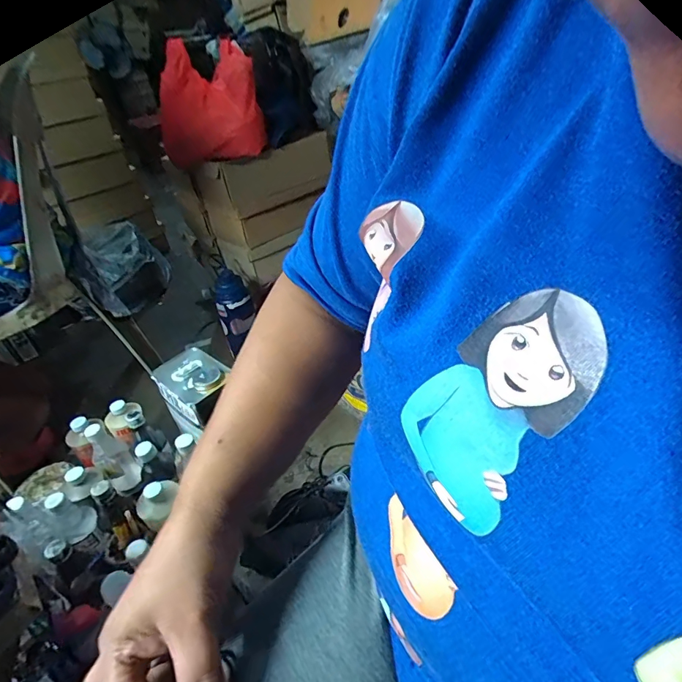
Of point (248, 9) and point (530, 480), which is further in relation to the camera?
point (248, 9)

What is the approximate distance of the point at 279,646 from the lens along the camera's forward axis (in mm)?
250

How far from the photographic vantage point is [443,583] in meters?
0.176

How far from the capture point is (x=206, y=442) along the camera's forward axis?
0.942 ft

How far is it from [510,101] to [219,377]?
2.459ft

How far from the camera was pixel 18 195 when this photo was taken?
29.99 inches

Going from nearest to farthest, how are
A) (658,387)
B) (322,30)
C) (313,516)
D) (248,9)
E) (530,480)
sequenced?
1. (658,387)
2. (530,480)
3. (313,516)
4. (322,30)
5. (248,9)

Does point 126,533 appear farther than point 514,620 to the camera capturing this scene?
Yes

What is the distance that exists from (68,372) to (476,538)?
1534mm

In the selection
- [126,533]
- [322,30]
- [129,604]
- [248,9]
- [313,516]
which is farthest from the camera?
[248,9]

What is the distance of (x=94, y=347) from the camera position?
1.457 m

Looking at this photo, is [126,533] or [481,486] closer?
[481,486]

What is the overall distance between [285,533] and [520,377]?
0.703 meters

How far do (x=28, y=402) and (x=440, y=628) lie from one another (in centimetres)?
121.3

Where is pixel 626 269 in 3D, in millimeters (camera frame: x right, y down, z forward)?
(83, -21, 124)

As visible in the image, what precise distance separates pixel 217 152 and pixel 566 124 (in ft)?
3.236

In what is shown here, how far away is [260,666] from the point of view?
0.243 m

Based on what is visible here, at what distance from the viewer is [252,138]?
3.230ft

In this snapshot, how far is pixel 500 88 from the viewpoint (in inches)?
6.24

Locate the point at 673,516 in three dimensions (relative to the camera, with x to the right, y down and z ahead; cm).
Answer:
(8.6, 4.5, 10.9)

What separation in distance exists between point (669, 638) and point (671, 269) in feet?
0.311

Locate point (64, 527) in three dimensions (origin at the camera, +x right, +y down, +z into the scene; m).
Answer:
(-0.444, 0.300, 0.680)

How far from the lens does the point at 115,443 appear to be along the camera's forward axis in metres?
0.845
